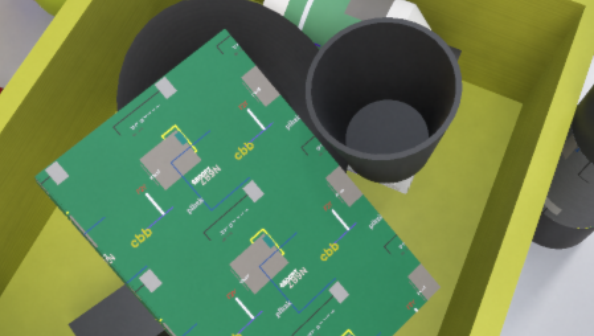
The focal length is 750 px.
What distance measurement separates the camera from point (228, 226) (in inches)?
14.58

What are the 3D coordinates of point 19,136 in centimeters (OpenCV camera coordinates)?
(-16.2, -1.8, 42.9)

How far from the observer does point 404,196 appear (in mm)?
532

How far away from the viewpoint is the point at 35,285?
49.0 cm

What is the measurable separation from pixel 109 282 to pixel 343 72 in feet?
0.697

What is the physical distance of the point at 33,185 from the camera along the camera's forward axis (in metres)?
0.470

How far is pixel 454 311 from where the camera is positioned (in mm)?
460

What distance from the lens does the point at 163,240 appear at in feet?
1.181

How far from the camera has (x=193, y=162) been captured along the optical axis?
1.216 ft

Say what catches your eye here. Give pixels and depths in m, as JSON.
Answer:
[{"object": "block", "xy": [118, 332], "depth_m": 0.450}, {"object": "book", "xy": [241, 237], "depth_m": 0.371}]

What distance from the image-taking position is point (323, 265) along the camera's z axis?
381 millimetres

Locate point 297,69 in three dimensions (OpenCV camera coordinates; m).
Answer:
(0.000, -0.061, 0.463)
